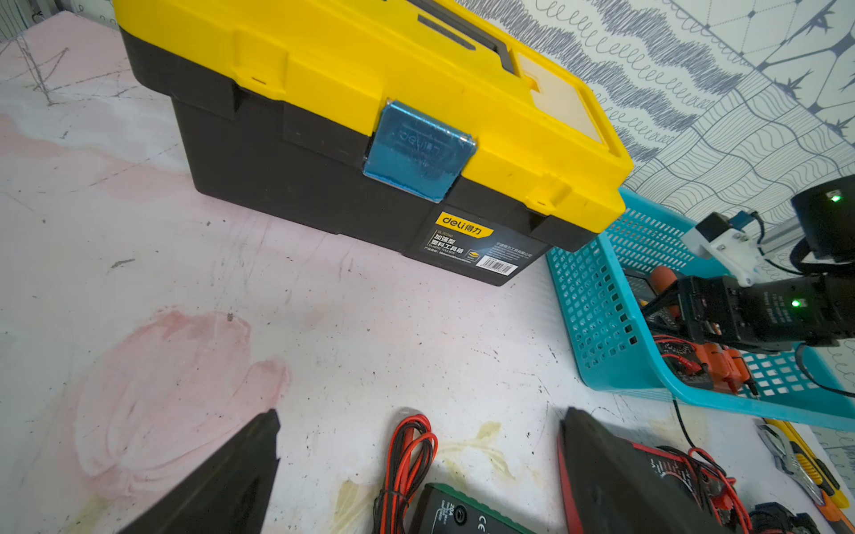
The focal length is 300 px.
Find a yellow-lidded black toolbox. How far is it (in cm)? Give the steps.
Location: (370, 115)
Endpoints: (120, 32), (618, 188)
Apparent size = √((618 − 120)² + (188 − 32)²) = 522 px
True size ≈ 33.2 cm
Distance = focal length × true size ÷ apparent size = 300 × 33.2 ÷ 522 = 19.1 cm
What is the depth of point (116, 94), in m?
0.29
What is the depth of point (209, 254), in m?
0.25
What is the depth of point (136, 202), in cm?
24.7
